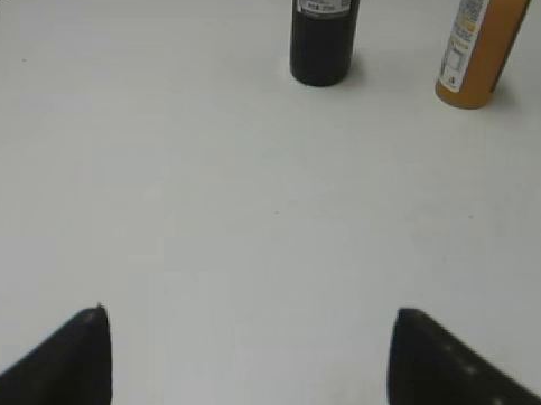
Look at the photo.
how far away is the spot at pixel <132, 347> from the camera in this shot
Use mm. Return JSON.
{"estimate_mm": 334}
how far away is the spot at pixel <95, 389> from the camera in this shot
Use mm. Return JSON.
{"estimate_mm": 107}
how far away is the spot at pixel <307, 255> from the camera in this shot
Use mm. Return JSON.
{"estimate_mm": 383}
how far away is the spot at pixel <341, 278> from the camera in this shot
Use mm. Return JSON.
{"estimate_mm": 372}
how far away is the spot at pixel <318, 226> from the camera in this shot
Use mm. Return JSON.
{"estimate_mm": 400}
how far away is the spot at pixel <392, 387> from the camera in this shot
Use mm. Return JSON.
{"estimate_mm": 118}
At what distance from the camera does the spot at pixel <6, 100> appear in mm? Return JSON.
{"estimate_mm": 483}
